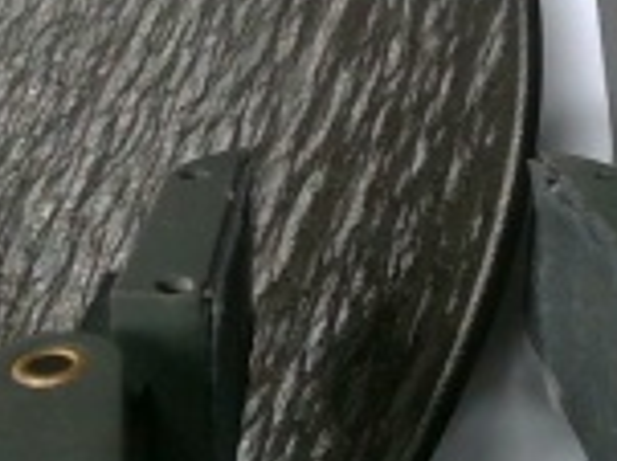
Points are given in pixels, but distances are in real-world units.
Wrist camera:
Next, the distance between the spot at pixel <63, 316> and the spot at pixel <565, 50>.
Answer:
~89mm
How far away does the spot at pixel <279, 120> sit from the point where this was shot?
Answer:
~132mm
What is the distance between the camera and the spot at pixel <345, 116>?
Answer:
~120mm
is the spot at pixel <63, 316> nearer to camera compared to the spot at pixel <471, 389>
(Y/N)
Answer:
N
The spot at pixel <565, 50> is less than 200mm from camera, true? (Y/N)
Answer:
Y
From the camera, how far is the spot at pixel <140, 214>?
Answer:
~144mm
Estimate depth: the spot at pixel <512, 373>.
Answer:
~110mm
